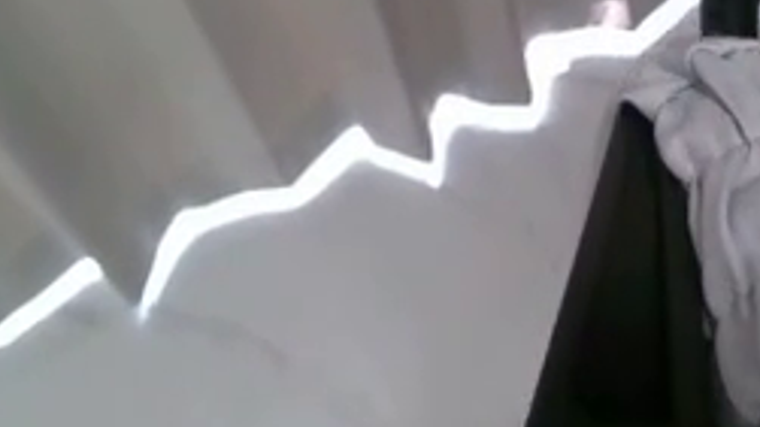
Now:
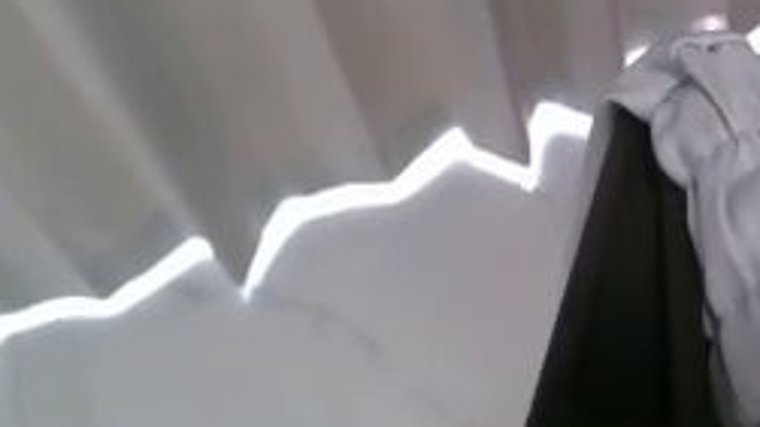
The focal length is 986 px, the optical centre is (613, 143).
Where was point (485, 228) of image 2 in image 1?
[391, 229]
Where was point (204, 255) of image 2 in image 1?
[94, 277]
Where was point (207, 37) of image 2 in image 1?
[77, 50]
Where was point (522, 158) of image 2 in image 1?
[425, 155]
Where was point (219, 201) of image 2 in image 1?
[106, 219]
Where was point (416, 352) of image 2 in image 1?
[324, 363]
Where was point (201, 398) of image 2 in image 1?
[99, 426]
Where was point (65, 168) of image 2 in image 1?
out of view
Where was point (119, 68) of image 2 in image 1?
out of view
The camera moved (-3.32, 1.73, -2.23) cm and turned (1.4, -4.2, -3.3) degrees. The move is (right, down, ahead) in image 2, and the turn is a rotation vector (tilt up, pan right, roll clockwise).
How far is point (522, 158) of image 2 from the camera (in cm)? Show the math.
Same point in image 1: (425, 155)
Lens distortion: small
Without the rotation = (425, 155) rotated by (-1.4, 4.2, 3.3) degrees = (498, 170)
Parallax in x = 498 − 522 = -24 px
Pixels from centre = 498 − 613 = -115 px
Depth = (focal length × move right − pixels from centre × move ahead) ÷ parallax = (986 × (-3.32) − (-115) × (-2.23)) ÷ (-24) = (-3273.52 − 256.45) ÷ (-24) = -3529.97 ÷ (-24) = 147.1 cm
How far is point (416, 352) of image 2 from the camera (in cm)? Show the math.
Same point in image 1: (324, 363)
Lens distortion: small
Without the rotation = (324, 363) rotated by (-1.4, 4.2, 3.3) degrees = (387, 369)
Parallax in x = 387 − 416 = -29 px
Pixels from centre = 387 − 613 = -226 px
Depth = (focal length × move right − pixels from centre × move ahead) ÷ parallax = (986 × (-3.32) − (-226) × (-2.23)) ÷ (-29) = (-3273.52 − 503.98) ÷ (-29) = -3777.5 ÷ (-29) = 130.3 cm
